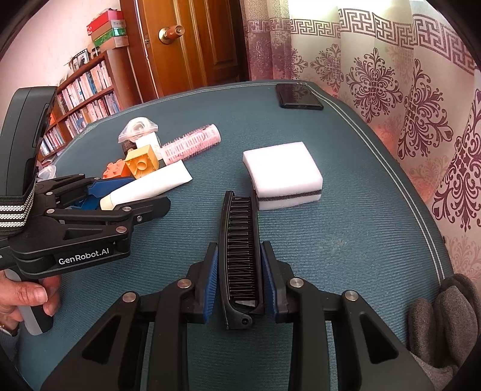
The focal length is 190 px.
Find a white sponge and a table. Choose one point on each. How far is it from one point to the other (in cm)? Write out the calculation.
White sponge: at (283, 168), depth ≈ 13.5 cm
Table: at (345, 240), depth ≈ 12.0 cm
Offset in the image plane ≈ 7.2 cm
Depth offset = 13.5 − 12.0 = 1.5 cm
Distance = √(offset in the image plane² + depth offset²) = √(7.2² + 1.5²) = 7.4 cm
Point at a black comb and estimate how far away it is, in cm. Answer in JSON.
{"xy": [238, 255], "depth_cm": 11.0}
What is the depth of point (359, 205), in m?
0.138
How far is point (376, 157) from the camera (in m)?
0.180
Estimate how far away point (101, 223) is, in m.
0.099
